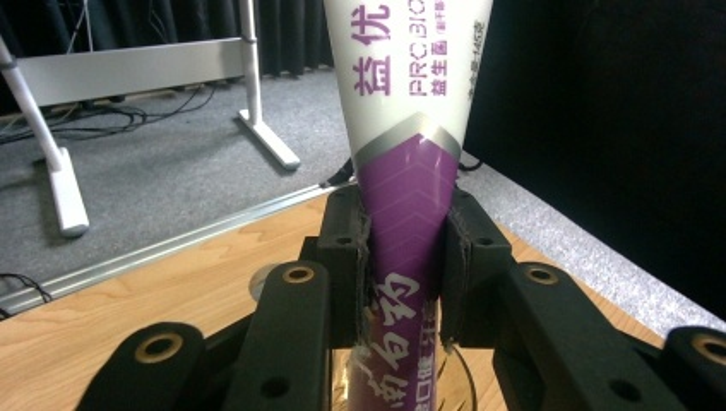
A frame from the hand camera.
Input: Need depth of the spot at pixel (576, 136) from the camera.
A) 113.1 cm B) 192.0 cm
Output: A)
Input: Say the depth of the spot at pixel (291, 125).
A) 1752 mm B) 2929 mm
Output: A)
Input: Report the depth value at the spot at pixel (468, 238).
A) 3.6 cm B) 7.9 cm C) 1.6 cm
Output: B)
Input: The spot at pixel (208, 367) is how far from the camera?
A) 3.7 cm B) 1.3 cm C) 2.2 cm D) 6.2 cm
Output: D)
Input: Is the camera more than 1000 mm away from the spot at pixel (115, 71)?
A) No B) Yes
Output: B)
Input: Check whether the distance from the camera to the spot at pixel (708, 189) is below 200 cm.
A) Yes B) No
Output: A)
